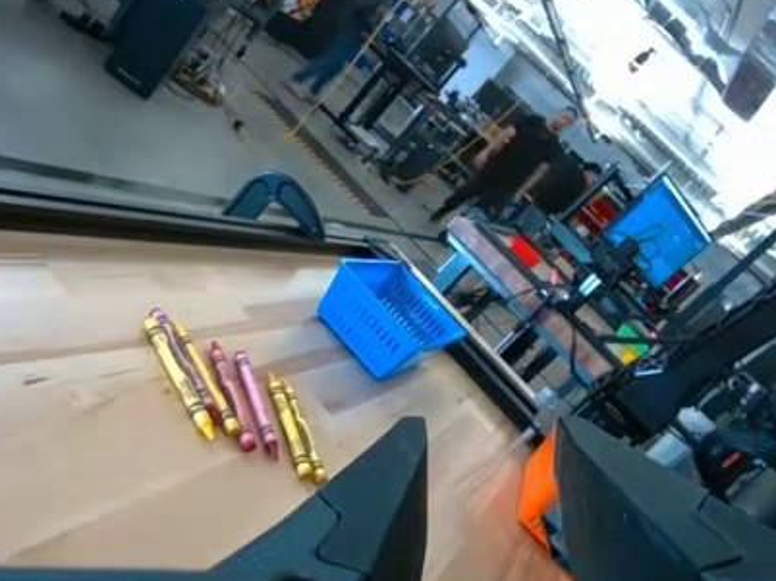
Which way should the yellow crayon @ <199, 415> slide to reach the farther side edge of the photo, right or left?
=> right
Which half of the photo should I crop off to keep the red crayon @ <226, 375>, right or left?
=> right
